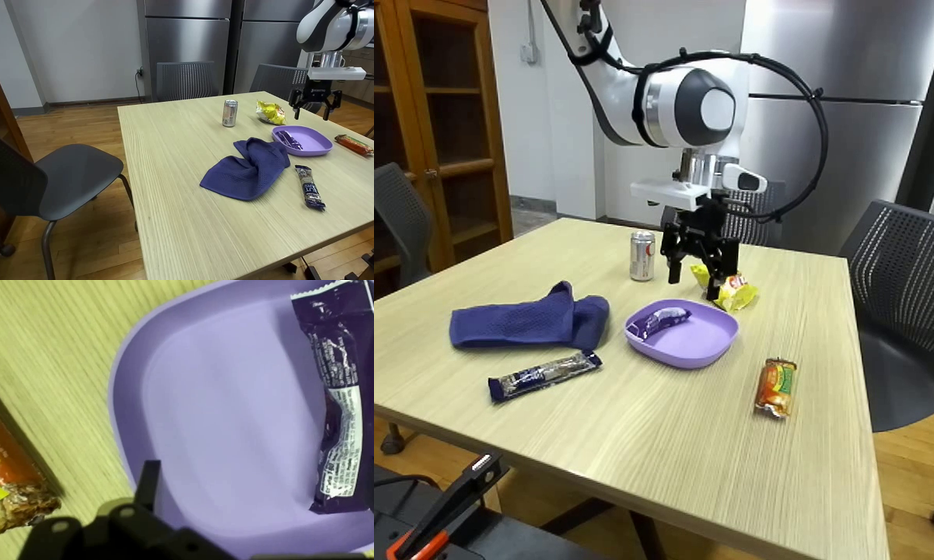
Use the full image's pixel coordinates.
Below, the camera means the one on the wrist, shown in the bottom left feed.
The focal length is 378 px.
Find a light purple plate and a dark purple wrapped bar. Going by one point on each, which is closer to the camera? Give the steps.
Light purple plate: at (221, 404), depth: about 25.3 cm
Dark purple wrapped bar: at (339, 352), depth: about 20.7 cm
Compare the depths: 20.7 < 25.3
Closer to the camera: dark purple wrapped bar
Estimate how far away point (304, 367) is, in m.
0.243
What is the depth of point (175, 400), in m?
0.253
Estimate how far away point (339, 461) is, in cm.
22.8
